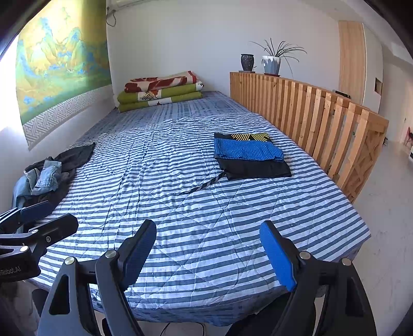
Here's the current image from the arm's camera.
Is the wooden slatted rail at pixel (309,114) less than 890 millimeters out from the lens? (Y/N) Y.
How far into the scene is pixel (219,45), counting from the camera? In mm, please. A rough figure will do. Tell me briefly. I'd say 1431 millimeters.
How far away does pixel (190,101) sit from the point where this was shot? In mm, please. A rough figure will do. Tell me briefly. Pixel (190,101) sits about 1403 millimeters away.
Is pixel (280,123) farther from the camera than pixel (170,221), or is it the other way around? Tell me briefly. pixel (280,123)
